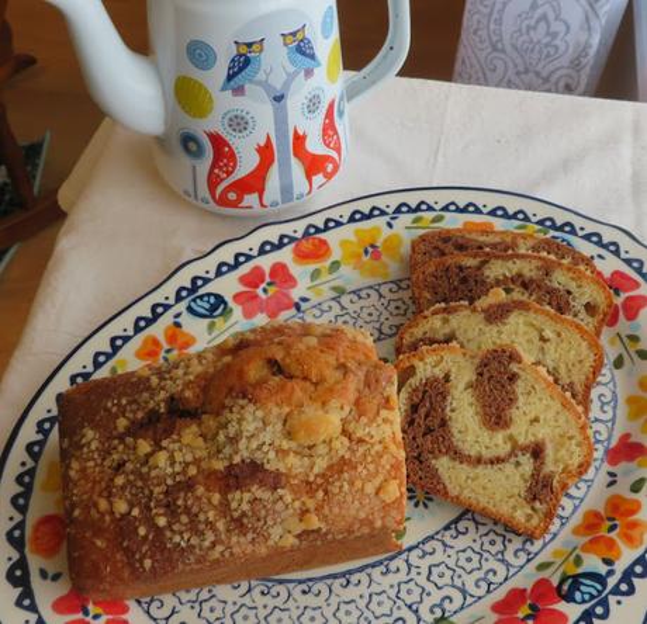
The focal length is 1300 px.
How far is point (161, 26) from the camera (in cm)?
56.8
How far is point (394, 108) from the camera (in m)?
0.70
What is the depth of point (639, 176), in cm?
65.5
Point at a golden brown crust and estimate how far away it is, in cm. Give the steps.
Pixel: (231, 461)
Edges: (65, 509), (397, 411)
Apparent span = sqrt((397 - 65)**2 + (509 - 411)**2) = 346 px
Physical span ~ 13.5 cm
Distance = focal length * physical span / apparent span = 1300 * 13.5 / 346 = 50.7 cm
